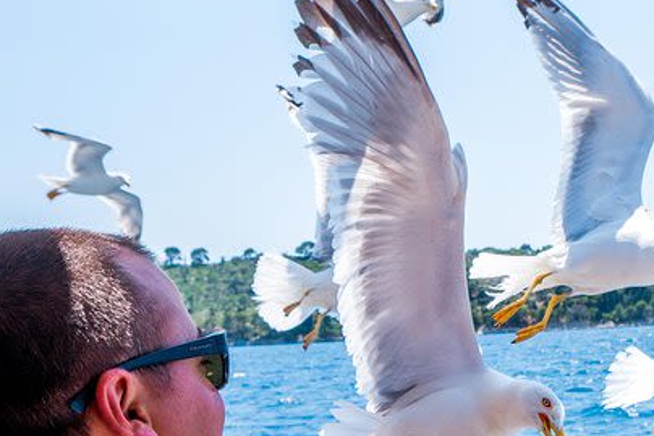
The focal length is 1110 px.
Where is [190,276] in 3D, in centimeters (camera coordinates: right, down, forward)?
(-81, 34, 655)

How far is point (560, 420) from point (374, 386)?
29 centimetres

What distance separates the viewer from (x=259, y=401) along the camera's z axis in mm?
14025

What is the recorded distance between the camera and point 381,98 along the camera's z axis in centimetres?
133

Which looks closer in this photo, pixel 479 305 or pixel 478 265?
pixel 478 265

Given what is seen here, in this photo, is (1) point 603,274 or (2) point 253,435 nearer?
(1) point 603,274

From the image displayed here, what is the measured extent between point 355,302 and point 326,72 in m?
0.33

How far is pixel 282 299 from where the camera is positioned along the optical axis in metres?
2.44

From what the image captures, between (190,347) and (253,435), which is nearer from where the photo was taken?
(190,347)

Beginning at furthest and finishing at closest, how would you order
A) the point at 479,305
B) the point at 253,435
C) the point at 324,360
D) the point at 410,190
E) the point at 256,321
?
the point at 324,360 → the point at 253,435 → the point at 256,321 → the point at 479,305 → the point at 410,190

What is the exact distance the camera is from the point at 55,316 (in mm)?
487

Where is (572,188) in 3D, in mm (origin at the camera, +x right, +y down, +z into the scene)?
(482, -57, 2195)

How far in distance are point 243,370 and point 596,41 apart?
16378 mm

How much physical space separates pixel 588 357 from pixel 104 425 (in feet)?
40.3

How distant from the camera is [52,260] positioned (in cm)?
50

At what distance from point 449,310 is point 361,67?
36 centimetres

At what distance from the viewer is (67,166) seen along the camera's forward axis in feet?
14.7

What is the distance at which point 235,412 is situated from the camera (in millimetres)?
12603

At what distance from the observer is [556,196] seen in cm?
218

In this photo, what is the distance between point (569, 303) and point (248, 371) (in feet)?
51.5

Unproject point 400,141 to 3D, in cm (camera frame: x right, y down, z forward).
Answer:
(9, -9, 135)

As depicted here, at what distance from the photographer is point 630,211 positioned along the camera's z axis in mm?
2129

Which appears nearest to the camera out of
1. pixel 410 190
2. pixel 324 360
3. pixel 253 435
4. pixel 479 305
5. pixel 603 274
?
pixel 410 190
